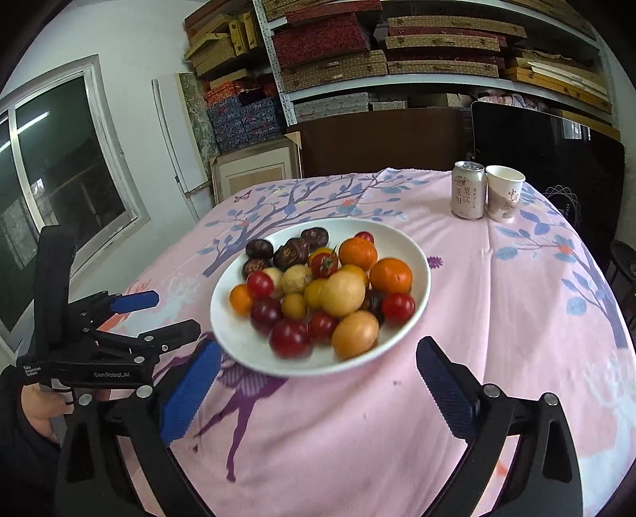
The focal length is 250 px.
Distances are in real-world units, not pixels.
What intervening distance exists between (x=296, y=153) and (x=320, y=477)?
50.60 inches

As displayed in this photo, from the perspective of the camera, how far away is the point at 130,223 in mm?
1089

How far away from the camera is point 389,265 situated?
244 mm

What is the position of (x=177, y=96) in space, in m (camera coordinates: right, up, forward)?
(-0.890, 1.093, 1.049)

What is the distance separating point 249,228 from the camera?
49.9 cm

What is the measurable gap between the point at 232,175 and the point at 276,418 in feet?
4.793

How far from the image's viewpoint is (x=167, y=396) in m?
0.065

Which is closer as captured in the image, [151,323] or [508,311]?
[508,311]

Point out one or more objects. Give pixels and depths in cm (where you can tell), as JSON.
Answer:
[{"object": "dark screen", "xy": [548, 158]}, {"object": "paper cup", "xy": [504, 193], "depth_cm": 29.4}, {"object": "drink can", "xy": [469, 191], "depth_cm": 32.8}]

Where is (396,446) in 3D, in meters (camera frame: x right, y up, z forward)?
(0.058, -0.133, 0.144)

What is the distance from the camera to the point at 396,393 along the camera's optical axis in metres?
0.181

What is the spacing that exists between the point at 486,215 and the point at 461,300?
224mm

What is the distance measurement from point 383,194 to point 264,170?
98.9 centimetres

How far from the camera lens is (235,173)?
134.6 centimetres

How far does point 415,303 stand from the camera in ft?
0.717

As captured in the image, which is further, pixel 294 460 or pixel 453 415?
pixel 294 460

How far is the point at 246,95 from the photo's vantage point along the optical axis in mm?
1233

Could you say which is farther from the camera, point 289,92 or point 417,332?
point 289,92
